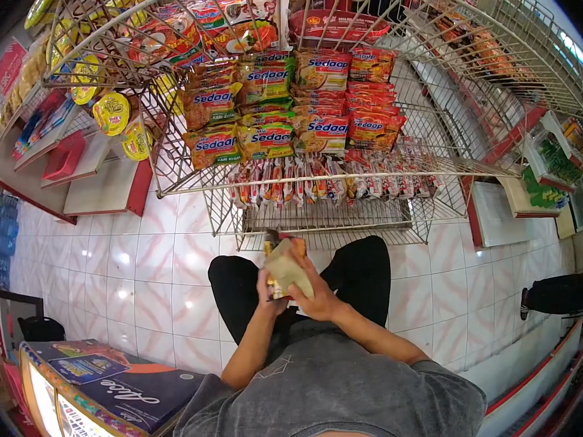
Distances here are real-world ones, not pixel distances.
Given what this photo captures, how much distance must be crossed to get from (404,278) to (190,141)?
1157 millimetres

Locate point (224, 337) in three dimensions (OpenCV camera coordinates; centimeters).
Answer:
(-34.6, 61.0, 99.8)

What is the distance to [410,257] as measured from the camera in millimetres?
1091

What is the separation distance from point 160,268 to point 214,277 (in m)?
0.697

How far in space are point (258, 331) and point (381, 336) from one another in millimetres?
253

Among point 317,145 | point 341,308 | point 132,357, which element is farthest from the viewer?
point 132,357

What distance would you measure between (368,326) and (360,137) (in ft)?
1.416

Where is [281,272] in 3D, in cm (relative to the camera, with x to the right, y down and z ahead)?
(-1.7, 9.6, 38.8)

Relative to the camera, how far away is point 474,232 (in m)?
1.111

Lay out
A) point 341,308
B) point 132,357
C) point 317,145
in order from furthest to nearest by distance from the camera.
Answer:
point 132,357
point 317,145
point 341,308

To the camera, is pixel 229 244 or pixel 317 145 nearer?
pixel 317 145

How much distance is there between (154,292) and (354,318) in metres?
1.144

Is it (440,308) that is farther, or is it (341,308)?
(440,308)

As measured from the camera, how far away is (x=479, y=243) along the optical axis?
1070 millimetres

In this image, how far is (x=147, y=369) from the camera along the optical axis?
2.342 feet

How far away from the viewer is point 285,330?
1.703 ft

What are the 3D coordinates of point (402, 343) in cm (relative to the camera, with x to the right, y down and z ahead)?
(23.2, 26.0, 37.0)

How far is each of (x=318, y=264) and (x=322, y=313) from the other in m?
0.708

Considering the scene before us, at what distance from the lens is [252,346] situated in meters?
0.405

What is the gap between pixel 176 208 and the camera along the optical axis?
4.003ft

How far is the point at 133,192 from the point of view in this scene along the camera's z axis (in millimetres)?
1151

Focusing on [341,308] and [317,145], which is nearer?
[341,308]

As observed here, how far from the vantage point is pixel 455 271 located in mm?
1061
